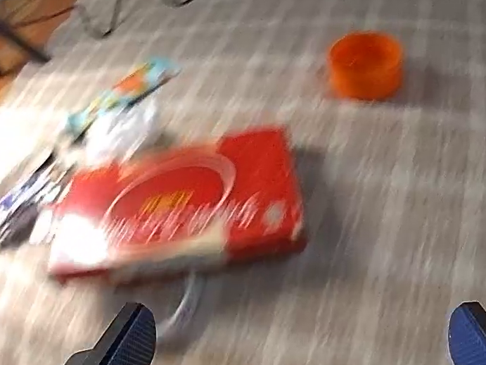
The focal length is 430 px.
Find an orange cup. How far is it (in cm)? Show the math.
Position in the image: (367, 65)
Edge pixels: (325, 66), (403, 66)
Size in pixels = 403 - 325 = 78 px
Actual size ≈ 4.8 cm
Depth = focal length × actual size / size in pixels = 430 × 4.8 / 78 = 26.5 cm
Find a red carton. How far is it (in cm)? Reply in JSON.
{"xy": [184, 201], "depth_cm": 21.6}
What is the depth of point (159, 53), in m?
0.351
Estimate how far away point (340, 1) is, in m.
0.340
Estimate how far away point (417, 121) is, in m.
0.253
